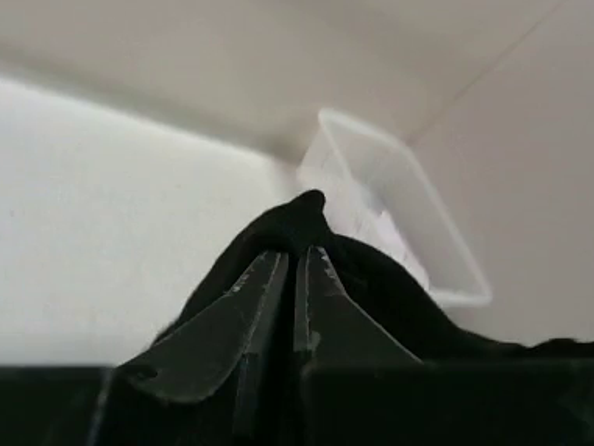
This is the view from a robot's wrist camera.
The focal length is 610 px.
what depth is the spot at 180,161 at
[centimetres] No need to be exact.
83cm
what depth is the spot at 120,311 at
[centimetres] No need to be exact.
62cm
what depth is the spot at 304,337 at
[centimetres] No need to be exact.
9cm
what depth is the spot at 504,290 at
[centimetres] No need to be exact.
94cm
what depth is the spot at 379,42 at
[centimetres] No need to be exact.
88cm
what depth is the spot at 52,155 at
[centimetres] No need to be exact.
68cm
